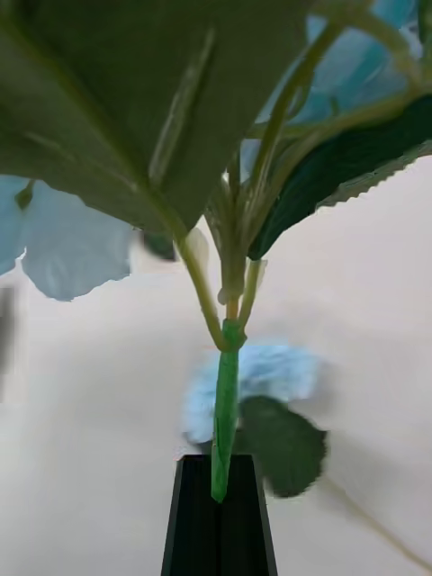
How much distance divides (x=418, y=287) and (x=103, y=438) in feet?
1.472

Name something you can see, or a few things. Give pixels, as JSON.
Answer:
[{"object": "blue flower", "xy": [225, 118]}]

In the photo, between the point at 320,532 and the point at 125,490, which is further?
the point at 125,490

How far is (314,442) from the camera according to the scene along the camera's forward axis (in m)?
0.283

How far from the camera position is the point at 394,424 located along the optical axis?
0.336 m

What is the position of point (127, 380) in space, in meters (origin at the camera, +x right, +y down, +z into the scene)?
(-0.119, 0.129, 0.501)

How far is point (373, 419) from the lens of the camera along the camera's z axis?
1.133ft

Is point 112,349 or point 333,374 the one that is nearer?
point 333,374

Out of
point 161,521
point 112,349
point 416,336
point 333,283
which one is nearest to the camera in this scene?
point 416,336

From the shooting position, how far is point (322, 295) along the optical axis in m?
0.387

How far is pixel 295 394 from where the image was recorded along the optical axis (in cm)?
35.1

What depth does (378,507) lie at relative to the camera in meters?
0.332

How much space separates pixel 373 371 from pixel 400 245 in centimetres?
13.0

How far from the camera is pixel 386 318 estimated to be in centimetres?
35.3

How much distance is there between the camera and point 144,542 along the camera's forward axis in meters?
0.449

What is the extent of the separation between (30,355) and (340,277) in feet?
1.733

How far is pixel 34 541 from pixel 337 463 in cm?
49.3

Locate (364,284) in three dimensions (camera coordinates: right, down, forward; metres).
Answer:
(0.160, -0.005, 0.367)
